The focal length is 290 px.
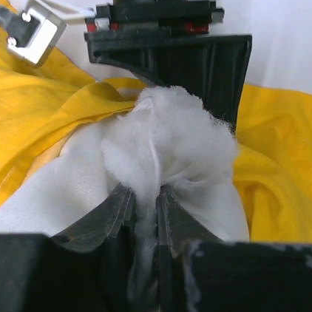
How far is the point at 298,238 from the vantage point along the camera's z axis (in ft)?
0.678

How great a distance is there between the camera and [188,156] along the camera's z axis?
130 mm

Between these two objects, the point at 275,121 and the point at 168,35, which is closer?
the point at 168,35

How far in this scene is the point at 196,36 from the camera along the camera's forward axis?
0.180 meters

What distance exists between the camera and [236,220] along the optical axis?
136 mm

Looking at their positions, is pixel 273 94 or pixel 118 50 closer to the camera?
pixel 118 50

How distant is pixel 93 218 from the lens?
93 mm

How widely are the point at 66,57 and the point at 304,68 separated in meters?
0.254

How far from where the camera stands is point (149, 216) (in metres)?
0.096

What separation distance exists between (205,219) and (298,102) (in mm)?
202

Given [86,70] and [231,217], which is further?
[86,70]

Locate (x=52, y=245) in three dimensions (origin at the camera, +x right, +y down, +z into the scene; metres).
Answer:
(-0.012, 0.011, 0.034)

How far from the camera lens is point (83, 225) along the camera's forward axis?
0.087 m

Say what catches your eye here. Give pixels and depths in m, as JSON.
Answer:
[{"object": "pillow", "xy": [173, 139], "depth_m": 0.127}]

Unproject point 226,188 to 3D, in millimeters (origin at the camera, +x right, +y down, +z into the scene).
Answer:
(34, 16, 140)

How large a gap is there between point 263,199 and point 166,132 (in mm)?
125

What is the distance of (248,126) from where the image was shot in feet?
0.932
